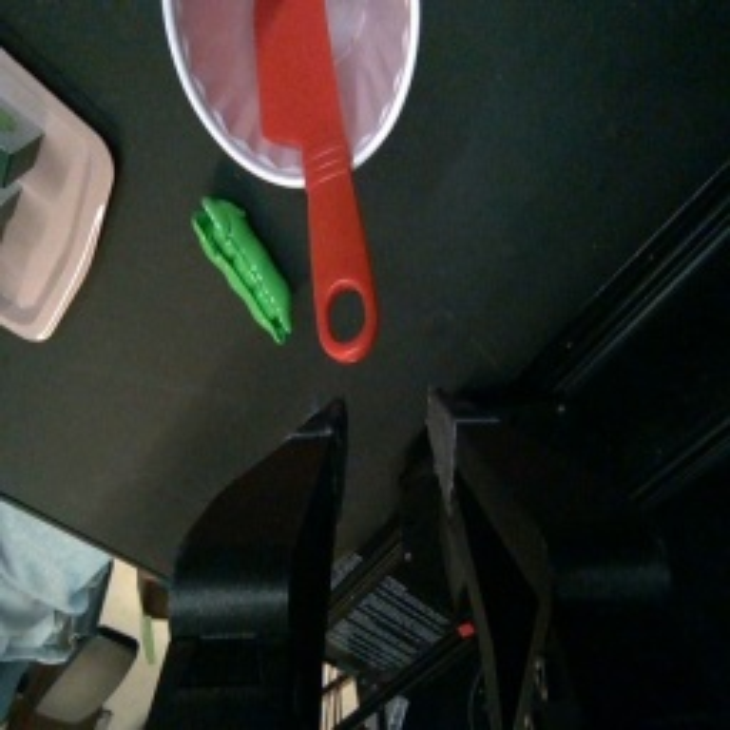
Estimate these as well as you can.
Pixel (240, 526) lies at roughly 7.9 cm from the camera.
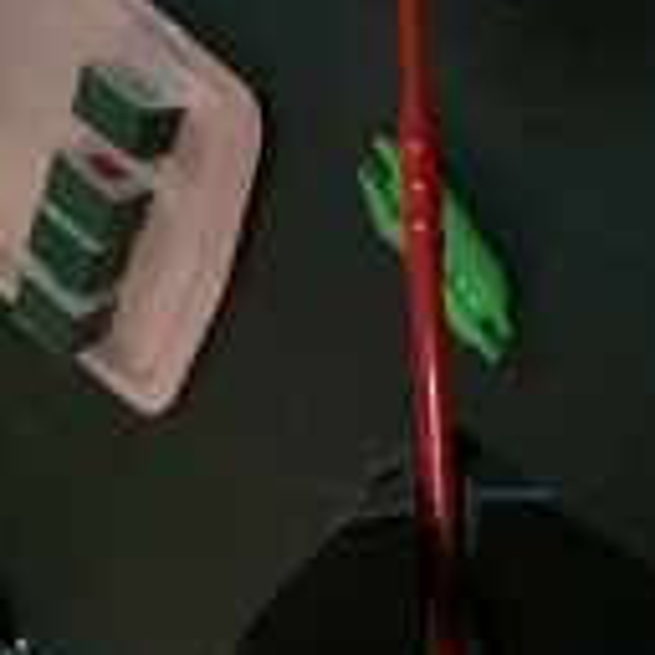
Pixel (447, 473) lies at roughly 12.1 cm from the camera.
